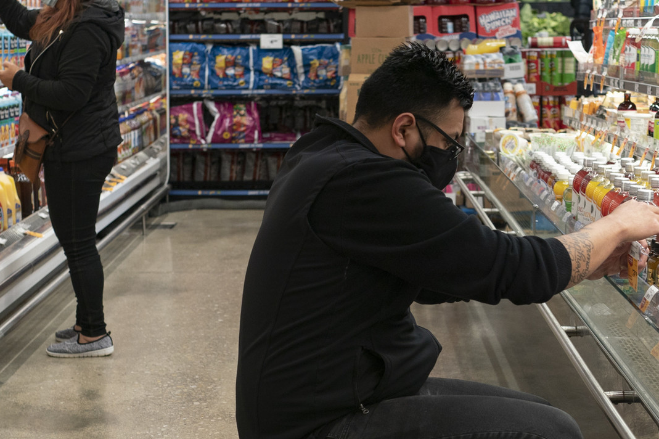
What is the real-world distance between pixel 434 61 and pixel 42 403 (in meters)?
2.63

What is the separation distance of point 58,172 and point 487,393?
270 cm

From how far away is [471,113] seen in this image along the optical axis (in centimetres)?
638

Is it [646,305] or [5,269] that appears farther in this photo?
[5,269]

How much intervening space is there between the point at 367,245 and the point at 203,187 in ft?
24.8

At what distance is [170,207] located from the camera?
31.0 feet

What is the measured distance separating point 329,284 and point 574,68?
5.21m

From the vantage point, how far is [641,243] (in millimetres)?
2934

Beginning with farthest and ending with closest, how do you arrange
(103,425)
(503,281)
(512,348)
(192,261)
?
(192,261) > (512,348) > (103,425) > (503,281)

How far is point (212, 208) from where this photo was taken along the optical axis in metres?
9.43

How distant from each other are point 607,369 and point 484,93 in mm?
3851

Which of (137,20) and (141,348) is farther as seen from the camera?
(137,20)

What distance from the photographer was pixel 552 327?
3495mm

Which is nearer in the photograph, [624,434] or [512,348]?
[624,434]

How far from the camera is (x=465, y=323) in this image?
18.5ft

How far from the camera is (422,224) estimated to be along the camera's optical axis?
7.56ft

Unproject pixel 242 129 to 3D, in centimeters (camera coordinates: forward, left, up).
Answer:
(945, 74, 76)

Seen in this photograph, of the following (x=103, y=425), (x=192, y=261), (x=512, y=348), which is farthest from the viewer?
(x=192, y=261)

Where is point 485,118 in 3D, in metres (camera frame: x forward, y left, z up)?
(6.39, -0.89, 0.58)

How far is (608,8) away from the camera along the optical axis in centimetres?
624

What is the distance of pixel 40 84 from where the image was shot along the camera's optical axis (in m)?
4.64

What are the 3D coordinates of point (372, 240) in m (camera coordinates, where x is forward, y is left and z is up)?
(2.34, -0.09, -0.05)

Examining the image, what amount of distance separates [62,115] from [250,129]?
471 cm
